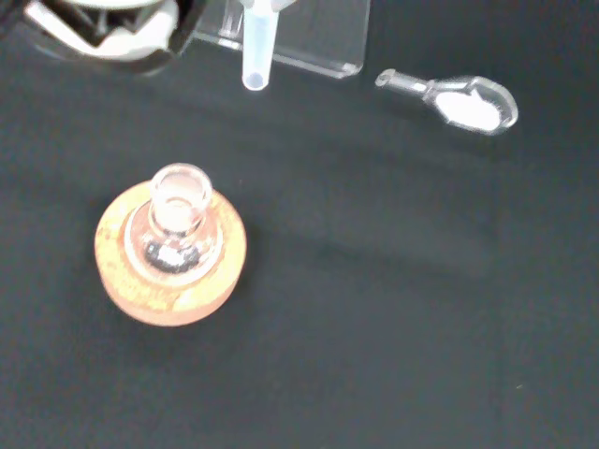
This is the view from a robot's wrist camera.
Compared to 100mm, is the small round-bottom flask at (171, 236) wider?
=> No.
